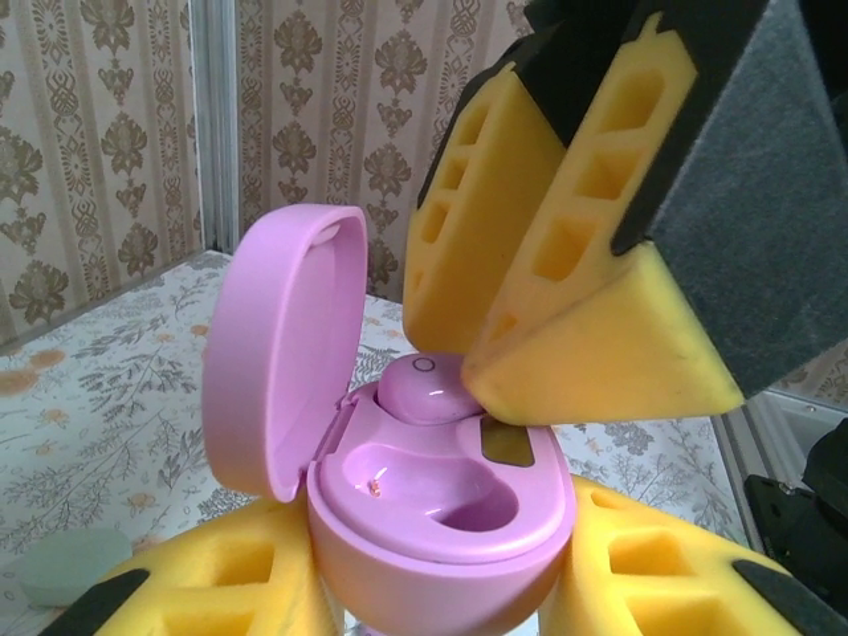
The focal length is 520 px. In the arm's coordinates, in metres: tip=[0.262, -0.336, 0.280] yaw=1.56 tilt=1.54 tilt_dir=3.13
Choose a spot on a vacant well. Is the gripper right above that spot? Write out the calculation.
Vacant well: pixel (437, 501)
Where the gripper would land: (438, 507)
Error right in the picture ~ -0.002 m
Error up in the picture ~ -0.010 m
Picture right, in the arm's axes = (cos(yaw), sin(yaw)) = (cos(1.56), sin(1.56)) = (0.011, 1.000)
Picture up, in the arm's axes = (-sin(yaw), cos(yaw)) = (-1.000, 0.011)
Move = error right * picture right + error up * picture up = -0.002 * (0.011, 1.000) + (-0.010) * (-1.000, 0.011) = (0.010, -0.002) m
Goal = tip + move = (0.262, -0.336) + (0.010, -0.002) = (0.272, -0.338) m
Length of the move = sqrt(0.010**2 + (-0.002)**2) = 0.010 m
Lined up (within 0.02 m)? 0.010 < 0.02, so yes
